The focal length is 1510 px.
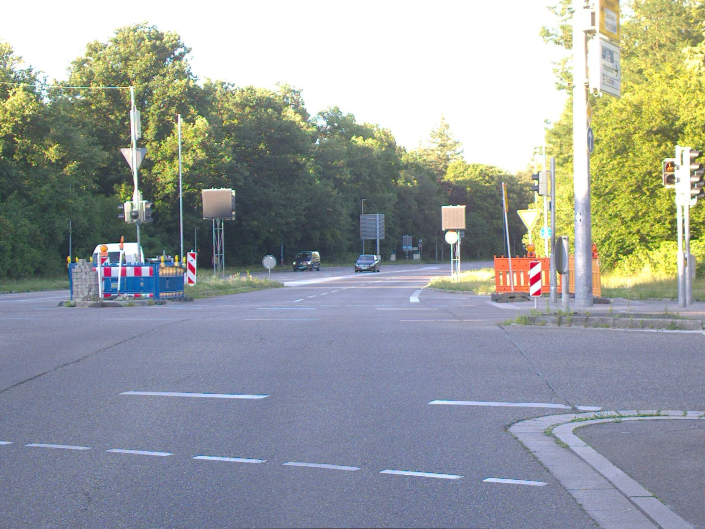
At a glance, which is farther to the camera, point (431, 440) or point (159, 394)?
point (159, 394)

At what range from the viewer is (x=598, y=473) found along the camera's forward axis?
31.8 feet

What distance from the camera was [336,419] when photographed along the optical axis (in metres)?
12.4

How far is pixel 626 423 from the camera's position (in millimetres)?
12090

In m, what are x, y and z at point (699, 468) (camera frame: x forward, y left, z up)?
(9.85, -2.26, -1.32)

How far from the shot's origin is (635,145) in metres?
61.8

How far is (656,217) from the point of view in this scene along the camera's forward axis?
196ft

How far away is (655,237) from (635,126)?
4769 millimetres

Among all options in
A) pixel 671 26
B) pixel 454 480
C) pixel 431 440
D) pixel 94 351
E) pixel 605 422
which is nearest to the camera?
pixel 454 480

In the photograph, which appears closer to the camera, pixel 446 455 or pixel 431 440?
pixel 446 455

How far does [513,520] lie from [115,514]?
2.16 m

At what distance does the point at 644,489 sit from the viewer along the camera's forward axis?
9003 mm

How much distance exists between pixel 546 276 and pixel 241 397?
20.1 m

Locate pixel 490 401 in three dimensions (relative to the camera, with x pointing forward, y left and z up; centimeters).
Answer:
(1343, -123, -121)

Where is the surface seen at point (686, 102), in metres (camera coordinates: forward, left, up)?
(62.50, -13.83, 6.68)

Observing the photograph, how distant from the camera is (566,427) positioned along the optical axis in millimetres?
11927

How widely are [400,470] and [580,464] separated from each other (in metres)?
1.21

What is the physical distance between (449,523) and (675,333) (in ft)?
46.4

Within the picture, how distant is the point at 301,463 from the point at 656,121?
52344 millimetres

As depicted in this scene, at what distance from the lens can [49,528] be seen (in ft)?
25.8

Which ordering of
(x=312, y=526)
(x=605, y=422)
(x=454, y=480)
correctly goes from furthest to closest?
(x=605, y=422)
(x=454, y=480)
(x=312, y=526)

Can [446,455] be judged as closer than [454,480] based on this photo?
No

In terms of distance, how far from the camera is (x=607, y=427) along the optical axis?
11.9m
